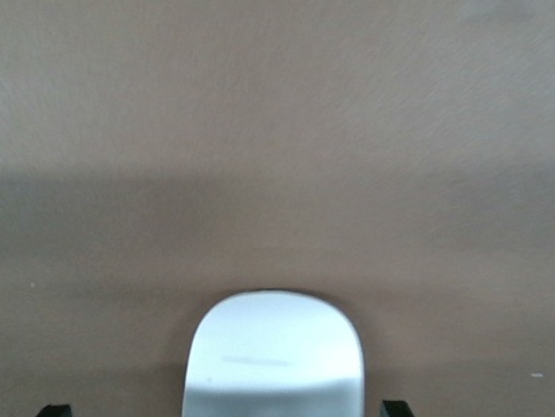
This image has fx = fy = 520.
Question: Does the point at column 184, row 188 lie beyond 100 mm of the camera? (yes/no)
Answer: Yes.

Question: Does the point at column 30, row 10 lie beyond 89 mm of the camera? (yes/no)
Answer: Yes.

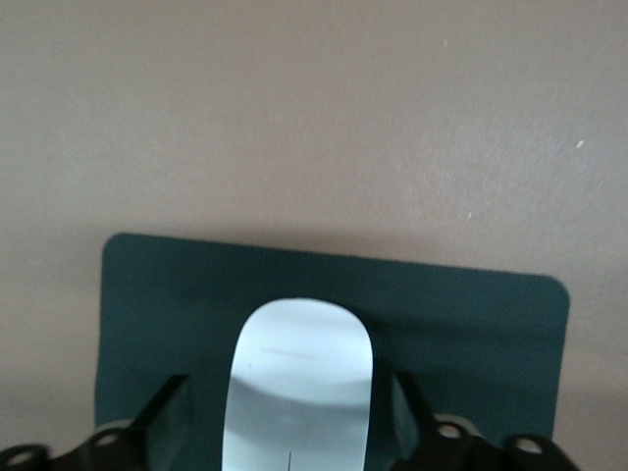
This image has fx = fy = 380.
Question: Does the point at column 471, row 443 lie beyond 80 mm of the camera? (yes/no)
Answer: Yes.

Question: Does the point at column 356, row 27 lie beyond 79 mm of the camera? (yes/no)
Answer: Yes.

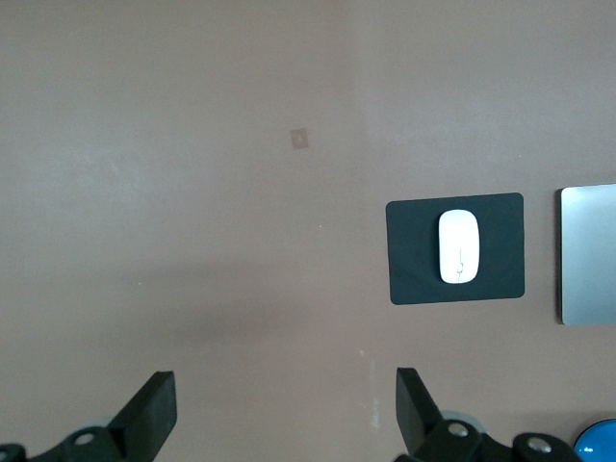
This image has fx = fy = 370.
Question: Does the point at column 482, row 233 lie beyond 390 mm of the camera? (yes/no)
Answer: Yes.

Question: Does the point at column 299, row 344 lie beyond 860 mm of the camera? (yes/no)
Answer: No.

